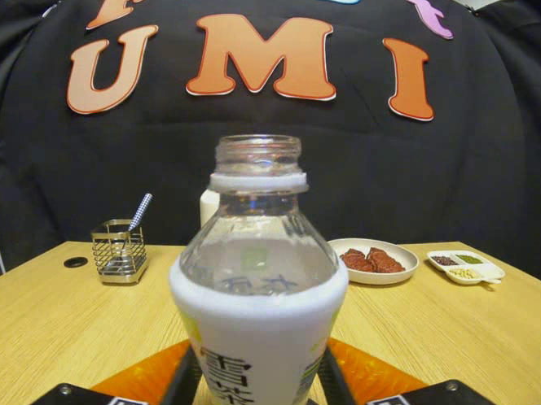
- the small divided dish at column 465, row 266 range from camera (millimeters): 401
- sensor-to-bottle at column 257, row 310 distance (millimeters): 66
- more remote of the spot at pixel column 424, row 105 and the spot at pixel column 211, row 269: spot at pixel column 424, row 105
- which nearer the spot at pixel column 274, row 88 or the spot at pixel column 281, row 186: spot at pixel column 281, row 186
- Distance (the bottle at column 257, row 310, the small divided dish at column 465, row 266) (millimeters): 518
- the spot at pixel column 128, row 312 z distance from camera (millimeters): 270
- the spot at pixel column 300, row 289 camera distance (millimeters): 72
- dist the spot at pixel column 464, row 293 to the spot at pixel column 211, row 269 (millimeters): 427
